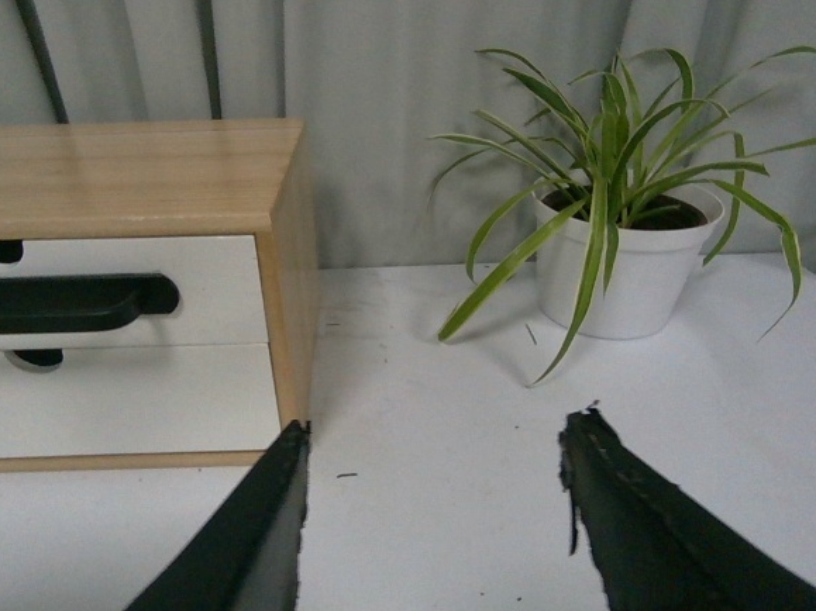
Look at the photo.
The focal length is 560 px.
Is the drawer @ (217, 275) less than 100 mm away from the gripper tips or not? (Y/N)
N
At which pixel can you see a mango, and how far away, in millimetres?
no mango in this image
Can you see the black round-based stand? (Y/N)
N
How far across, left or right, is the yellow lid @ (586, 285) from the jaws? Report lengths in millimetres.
not in this picture
